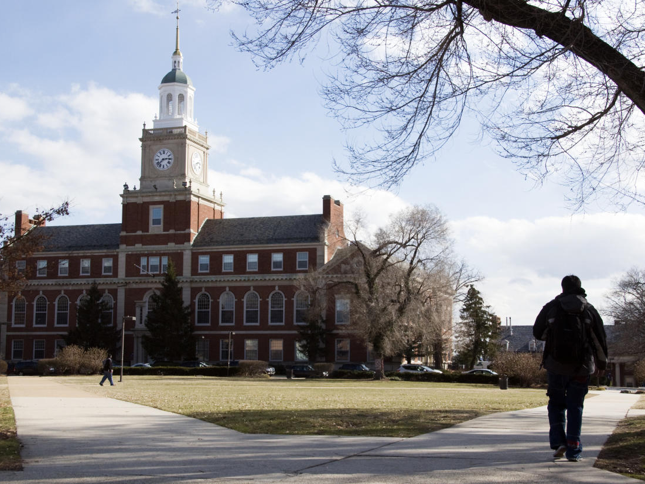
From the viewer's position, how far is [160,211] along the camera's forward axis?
242ft

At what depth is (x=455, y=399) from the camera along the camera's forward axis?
23609 millimetres

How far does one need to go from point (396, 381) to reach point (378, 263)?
8.37m

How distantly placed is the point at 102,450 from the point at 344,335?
57920 millimetres

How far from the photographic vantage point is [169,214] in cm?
7343

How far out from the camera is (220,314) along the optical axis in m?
71.8

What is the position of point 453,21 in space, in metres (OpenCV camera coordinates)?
(1.89, -3.18, 11.29)

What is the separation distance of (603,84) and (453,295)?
144 feet

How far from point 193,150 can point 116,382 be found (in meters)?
39.0

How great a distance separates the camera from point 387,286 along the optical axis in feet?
175

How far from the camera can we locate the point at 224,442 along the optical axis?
10.6 metres

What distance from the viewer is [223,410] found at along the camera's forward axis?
54.8 ft

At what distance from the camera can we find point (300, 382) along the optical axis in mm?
44484

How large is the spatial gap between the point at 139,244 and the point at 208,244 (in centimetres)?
675

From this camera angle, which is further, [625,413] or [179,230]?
[179,230]

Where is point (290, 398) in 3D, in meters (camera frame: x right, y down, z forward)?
(-0.97, 4.70, 23.36)

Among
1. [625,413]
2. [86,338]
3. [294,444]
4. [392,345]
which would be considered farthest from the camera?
[86,338]

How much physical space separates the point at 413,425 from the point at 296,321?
57271 millimetres

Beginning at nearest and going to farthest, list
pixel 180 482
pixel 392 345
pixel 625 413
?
1. pixel 180 482
2. pixel 625 413
3. pixel 392 345

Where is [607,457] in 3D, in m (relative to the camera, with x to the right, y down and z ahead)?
(3.43, 2.59, 9.43)

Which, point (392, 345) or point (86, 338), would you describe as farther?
point (86, 338)

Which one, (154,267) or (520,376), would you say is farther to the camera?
(154,267)

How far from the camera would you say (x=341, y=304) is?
67791 mm
